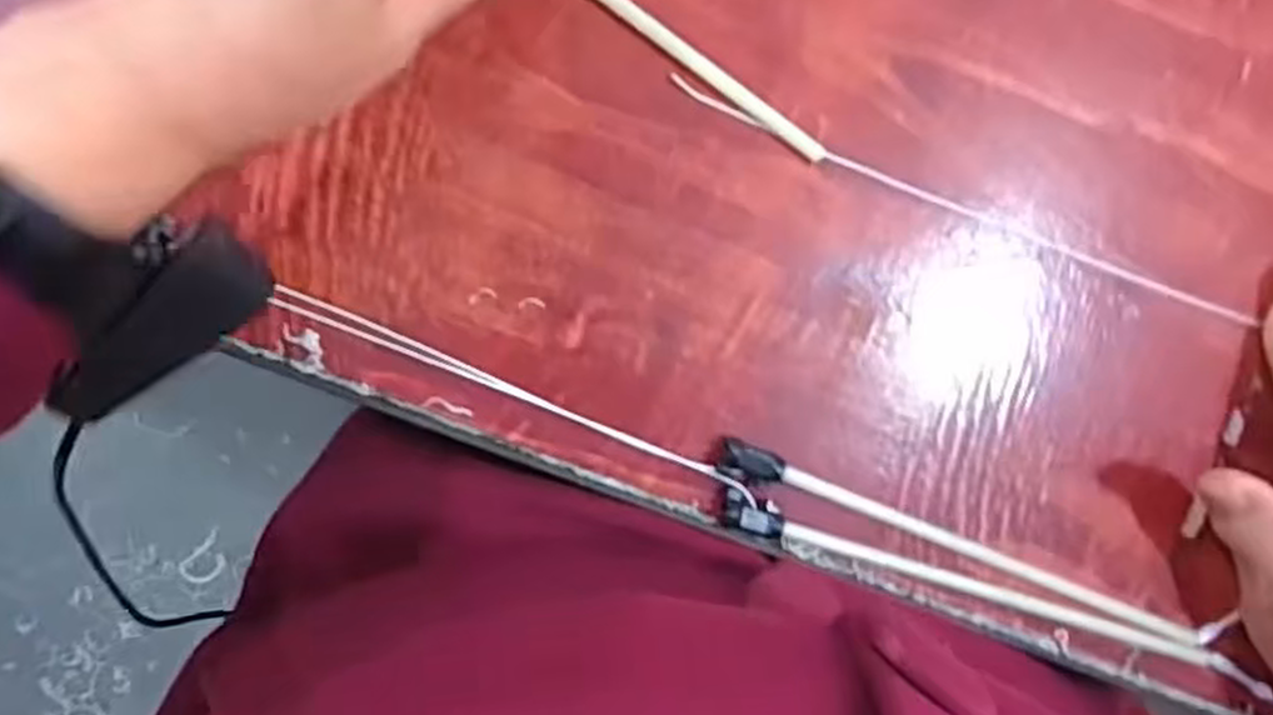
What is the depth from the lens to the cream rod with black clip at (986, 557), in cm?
36.5
